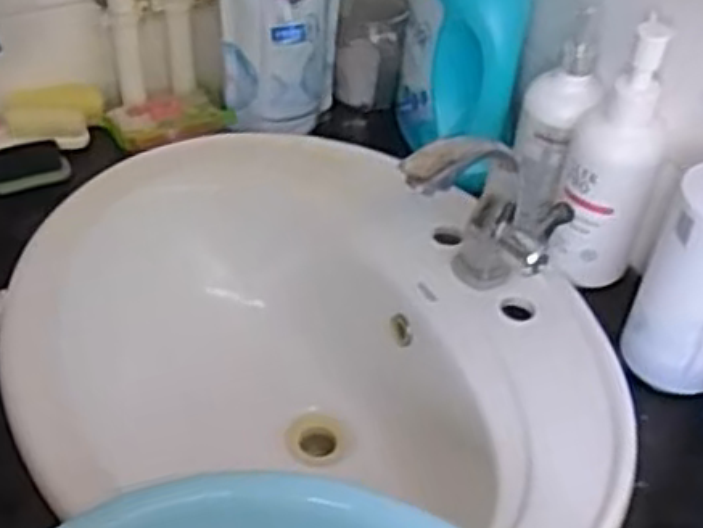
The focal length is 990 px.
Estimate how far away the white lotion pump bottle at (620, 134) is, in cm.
76.9
